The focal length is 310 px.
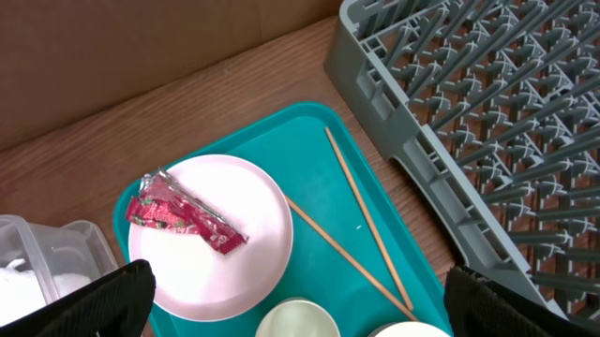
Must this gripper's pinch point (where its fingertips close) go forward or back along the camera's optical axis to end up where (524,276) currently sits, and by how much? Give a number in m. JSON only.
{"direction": "forward", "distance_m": 0.173}

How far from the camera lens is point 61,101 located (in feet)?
1.14

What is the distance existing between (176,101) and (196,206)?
0.514ft

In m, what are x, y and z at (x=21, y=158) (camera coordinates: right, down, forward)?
(-0.352, -0.013, 0.379)

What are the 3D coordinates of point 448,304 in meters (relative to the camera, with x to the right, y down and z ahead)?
(0.046, 0.042, 0.094)

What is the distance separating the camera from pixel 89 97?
0.36 metres

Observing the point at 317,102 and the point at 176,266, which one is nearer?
the point at 176,266

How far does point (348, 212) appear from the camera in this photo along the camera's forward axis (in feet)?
1.22

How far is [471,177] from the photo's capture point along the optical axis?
380 mm

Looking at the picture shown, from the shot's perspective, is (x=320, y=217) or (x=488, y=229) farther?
(x=320, y=217)

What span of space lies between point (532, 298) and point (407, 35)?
0.29 metres

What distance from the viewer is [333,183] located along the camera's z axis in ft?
1.25

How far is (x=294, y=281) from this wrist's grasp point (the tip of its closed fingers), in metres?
0.28

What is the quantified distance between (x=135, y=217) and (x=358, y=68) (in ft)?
0.97

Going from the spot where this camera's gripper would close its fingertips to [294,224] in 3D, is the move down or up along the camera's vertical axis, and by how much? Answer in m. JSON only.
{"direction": "down", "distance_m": 0.032}

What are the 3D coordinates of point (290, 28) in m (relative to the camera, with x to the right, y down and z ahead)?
(-0.015, -0.198, 0.428)

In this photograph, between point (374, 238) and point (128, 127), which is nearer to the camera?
point (374, 238)

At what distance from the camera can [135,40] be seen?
0.32 m

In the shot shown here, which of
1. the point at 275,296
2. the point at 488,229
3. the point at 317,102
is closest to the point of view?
the point at 488,229

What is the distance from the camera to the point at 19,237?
26.2 centimetres

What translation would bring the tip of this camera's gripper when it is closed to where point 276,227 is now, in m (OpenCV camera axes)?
(-0.028, 0.036, 0.265)

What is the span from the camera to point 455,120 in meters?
0.39

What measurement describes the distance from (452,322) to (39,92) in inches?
16.49

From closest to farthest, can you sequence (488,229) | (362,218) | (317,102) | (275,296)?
(488,229), (275,296), (362,218), (317,102)

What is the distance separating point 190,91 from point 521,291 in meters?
0.43

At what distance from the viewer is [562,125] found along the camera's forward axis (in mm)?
391

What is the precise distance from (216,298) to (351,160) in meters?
0.23
